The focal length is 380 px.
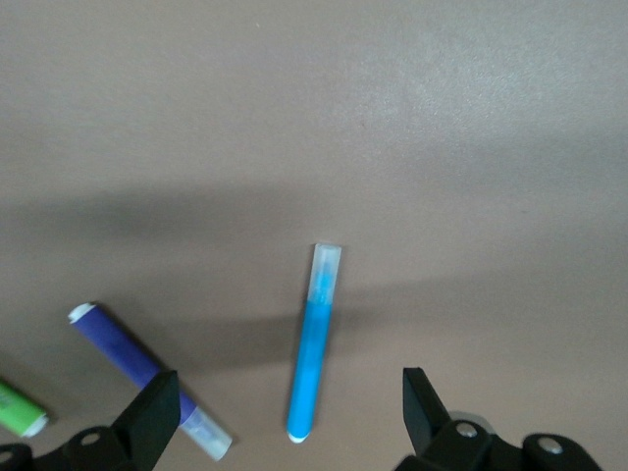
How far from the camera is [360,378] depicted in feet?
0.820

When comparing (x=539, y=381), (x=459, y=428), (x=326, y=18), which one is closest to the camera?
(x=459, y=428)

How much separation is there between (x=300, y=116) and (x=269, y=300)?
0.367 feet

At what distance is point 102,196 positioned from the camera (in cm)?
22.1

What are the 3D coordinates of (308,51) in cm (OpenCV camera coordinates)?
(-0.4, -10.1, 20.6)

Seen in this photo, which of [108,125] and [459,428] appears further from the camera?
[108,125]

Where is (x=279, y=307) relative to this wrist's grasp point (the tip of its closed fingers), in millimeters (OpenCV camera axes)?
(-12, -16, 74)

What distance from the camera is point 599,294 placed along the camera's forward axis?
24.0 centimetres

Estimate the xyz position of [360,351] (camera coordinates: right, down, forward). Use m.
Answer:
(0.029, 0.074, 0.246)

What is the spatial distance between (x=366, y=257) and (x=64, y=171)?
184 millimetres

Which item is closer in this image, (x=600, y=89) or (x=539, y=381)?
(x=600, y=89)

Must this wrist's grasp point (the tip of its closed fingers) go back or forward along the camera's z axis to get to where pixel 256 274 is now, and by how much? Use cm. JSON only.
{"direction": "forward", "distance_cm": 6.9}

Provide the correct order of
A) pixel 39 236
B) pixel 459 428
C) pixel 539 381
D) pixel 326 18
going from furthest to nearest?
pixel 539 381 > pixel 39 236 > pixel 326 18 > pixel 459 428

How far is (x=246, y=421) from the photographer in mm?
255

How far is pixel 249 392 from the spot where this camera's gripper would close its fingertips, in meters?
0.103

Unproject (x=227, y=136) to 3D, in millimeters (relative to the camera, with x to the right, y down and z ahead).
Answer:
(-51, -57, 215)

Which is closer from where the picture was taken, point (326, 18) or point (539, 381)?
point (326, 18)

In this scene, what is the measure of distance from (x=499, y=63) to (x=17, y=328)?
1.082ft

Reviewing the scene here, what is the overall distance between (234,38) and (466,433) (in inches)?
8.20

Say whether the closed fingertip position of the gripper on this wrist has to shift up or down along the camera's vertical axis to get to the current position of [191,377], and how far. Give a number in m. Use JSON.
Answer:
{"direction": "down", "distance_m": 0.032}

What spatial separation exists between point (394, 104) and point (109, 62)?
0.159 metres

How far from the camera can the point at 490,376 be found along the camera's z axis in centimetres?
25.1

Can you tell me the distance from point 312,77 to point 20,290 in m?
0.219

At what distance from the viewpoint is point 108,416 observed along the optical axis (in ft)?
0.826

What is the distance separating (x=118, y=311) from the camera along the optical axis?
9.29 inches

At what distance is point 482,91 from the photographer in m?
0.212

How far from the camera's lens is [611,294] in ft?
0.787
